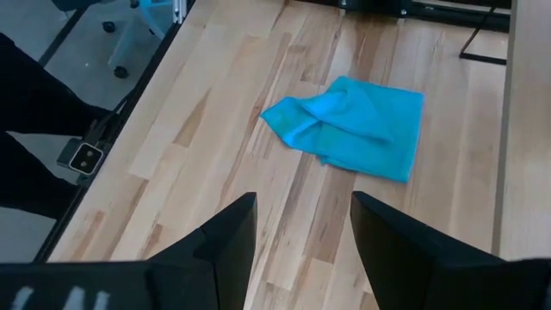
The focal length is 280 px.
Operator: gripper to the teal cloth at pixel x=353, y=125: go left or go right? Use a full sentence.
Robot: In the photo, the teal cloth at pixel x=353, y=125 is found to the right of the gripper.
Operator: How far away along the pointing direction is the teal cloth at pixel x=353, y=125 from the gripper fingertips (meters)? No need to be exact. Use a full sentence.
Robot: Along the tool axis, the teal cloth at pixel x=353, y=125 sits beyond the tool tip by 0.31 metres.
